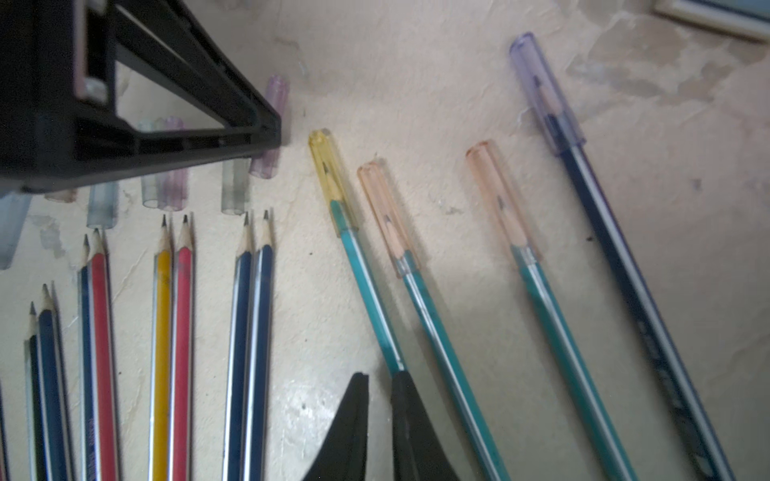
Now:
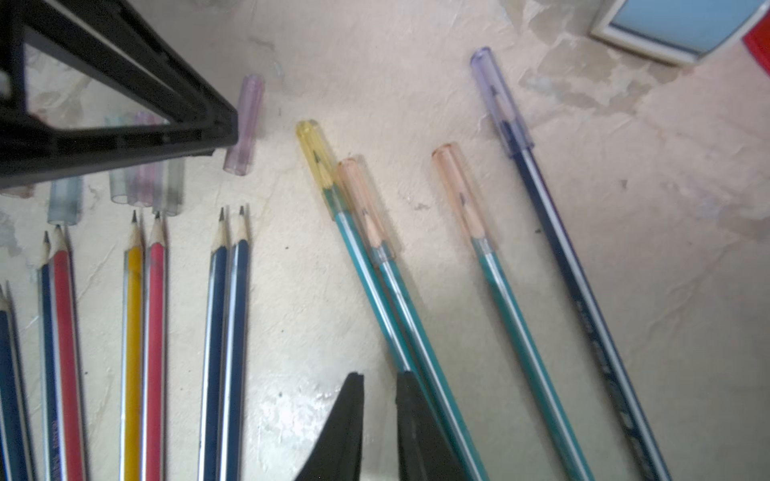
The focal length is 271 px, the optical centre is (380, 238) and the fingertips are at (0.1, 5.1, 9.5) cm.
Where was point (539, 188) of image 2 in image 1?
[591, 190]
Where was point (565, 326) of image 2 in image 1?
[623, 349]
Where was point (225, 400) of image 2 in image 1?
[249, 408]
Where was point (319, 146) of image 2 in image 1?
[329, 157]
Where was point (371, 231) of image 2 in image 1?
[394, 240]
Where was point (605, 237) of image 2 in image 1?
[674, 246]
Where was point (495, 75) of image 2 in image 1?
[539, 64]
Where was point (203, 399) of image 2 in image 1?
[227, 406]
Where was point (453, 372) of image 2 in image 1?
[489, 394]
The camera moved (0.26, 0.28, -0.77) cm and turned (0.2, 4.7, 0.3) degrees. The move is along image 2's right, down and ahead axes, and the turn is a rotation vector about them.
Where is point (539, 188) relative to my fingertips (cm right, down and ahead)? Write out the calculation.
In image 1: (591, 190)
Lens distortion: small
Corrected for the turn = (591, 190) rotated by (-0.2, -4.7, -0.3) degrees = (557, 193)
Parallax in x = 557 − 539 = 18 px
Pixels from centre = 557 − 380 = 177 px
Depth = (focal length × move right − pixels from centre × move ahead) / parallax = (271 × 0.26 − 177 × (-0.77)) / 18 = (70.46 − (-136.29)) / 18 = 206.75 / 18 = 11.5 cm
Right of the camera = (x − centre x) × depth / focal length = (539 − 380) × 11.5 / 271 = 6.7 cm
Down from the camera = (y − centre y) × depth / focal length = (188 − 238) × 11.5 / 271 = -2.1 cm
From the fingertips = (right, down, depth) − fingertips = (6.7, -2.1, 11.5) − (0.1, 5.1, 9.5) = (6.6, -7.2, 2.0) cm
Would the fingertips close on that exact spot? no
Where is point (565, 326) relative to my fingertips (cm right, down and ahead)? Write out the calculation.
In image 1: (623, 349)
Lens distortion: small
Corrected for the turn = (623, 349) rotated by (-0.2, -4.7, -0.3) degrees = (586, 342)
Parallax in x = 586 − 565 = 21 px
Pixels from centre = 586 − 380 = 206 px
Depth = (focal length × move right − pixels from centre × move ahead) / parallax = (271 × 0.26 − 206 × (-0.77)) / 21 = (70.46 − (-158.62)) / 21 = 229.08 / 21 = 10.9 cm
Right of the camera ≈ 7.4 cm
Down from the camera ≈ 3.3 cm
From the fingertips = (right, down, depth) − fingertips = (7.4, 3.3, 10.9) − (0.1, 5.1, 9.5) = (7.3, -1.8, 1.4) cm
Would the fingertips close on that exact spot? no
